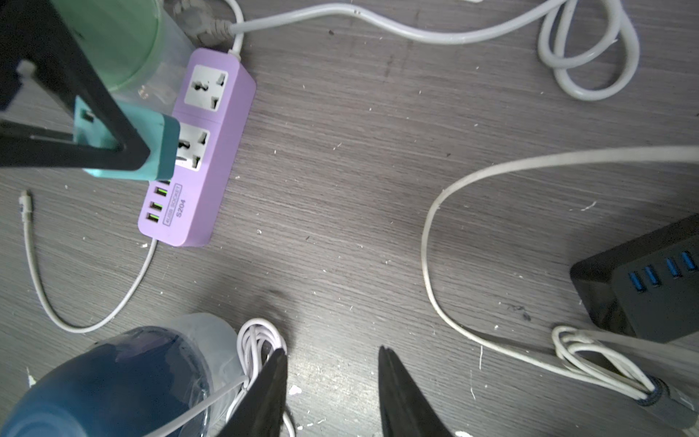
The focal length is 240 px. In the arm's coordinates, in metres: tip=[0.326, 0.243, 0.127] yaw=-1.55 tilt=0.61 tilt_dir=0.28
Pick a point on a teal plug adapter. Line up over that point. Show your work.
Teal plug adapter: pixel (156, 126)
Going straight down, the gripper lands at: (361, 302)
Offset right in the image ≈ -0.113 m
Offset up in the image ≈ 0.107 m
Image right, in the arm's axes = (cos(yaw), sin(yaw)) = (cos(-1.55), sin(-1.55)) = (0.021, -1.000)
Image up, in the arm's axes = (-sin(yaw), cos(yaw)) = (1.000, 0.021)
Move = offset right × image right + offset up × image up = -0.113 × (0.021, -1.000) + 0.107 × (1.000, 0.021) = (0.105, 0.115) m
Goal = tip + move = (0.326, 0.243) + (0.105, 0.115) = (0.431, 0.358) m
Length of the move = √(0.105² + 0.115²) = 0.156 m
Lined up to begin with (within 0.02 m)? 0.156 ≥ 0.02, so no
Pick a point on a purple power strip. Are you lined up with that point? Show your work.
Purple power strip: pixel (180, 202)
Going straight down, the gripper lands at: (361, 302)
Offset right in the image ≈ -0.146 m
Offset up in the image ≈ 0.076 m
Image right, in the arm's axes = (cos(yaw), sin(yaw)) = (cos(-1.55), sin(-1.55)) = (0.021, -1.000)
Image up, in the arm's axes = (-sin(yaw), cos(yaw)) = (1.000, 0.021)
Move = offset right × image right + offset up × image up = -0.146 × (0.021, -1.000) + 0.076 × (1.000, 0.021) = (0.073, 0.148) m
Goal = tip + move = (0.326, 0.243) + (0.073, 0.148) = (0.399, 0.391) m
Length of the move = √(0.073² + 0.148²) = 0.165 m
Lined up (within 0.02 m)? 0.165 ≥ 0.02, so no
